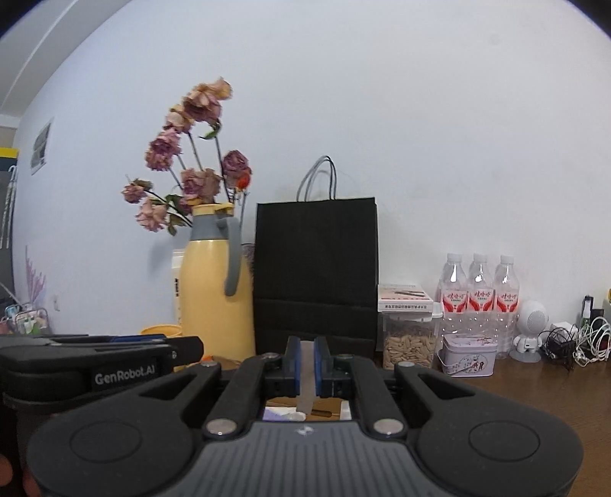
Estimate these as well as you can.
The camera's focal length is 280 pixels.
1. How far is the small lilac tin at pixel (467, 353) from where the picture was taken? I need it in inches. Digits only.
17.7
2. How far from the camera would you say point (472, 114) is? I need it in inches. Digits only.
19.9
3. Which is farther out, point (385, 476) or point (374, 159)?
point (374, 159)
4. Depth reading at point (274, 136)? I need it in inches. Digits only.
25.9
5. Is point (370, 167) more than 10 in from where the picture was taken? (yes/no)
Yes.
6. distance camera point (435, 105)
I need it in inches. Digits only.
20.9
7. Tell me if point (516, 325) is nearer to the camera than 35 in. (yes/no)
Yes.
